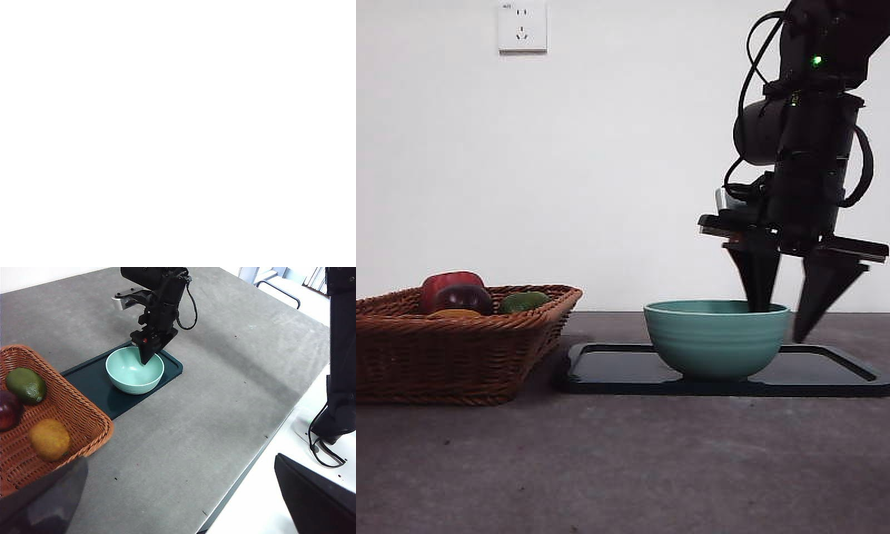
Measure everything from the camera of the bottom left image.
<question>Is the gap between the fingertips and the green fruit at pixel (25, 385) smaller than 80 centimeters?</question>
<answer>Yes</answer>
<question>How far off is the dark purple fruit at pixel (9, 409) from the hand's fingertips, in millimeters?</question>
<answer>403 millimeters</answer>
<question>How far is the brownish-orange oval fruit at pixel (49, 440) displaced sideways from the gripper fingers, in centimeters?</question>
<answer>20.7 centimeters to the left</answer>
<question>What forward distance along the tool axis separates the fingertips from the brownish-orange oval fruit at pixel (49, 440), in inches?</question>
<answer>9.5 inches</answer>
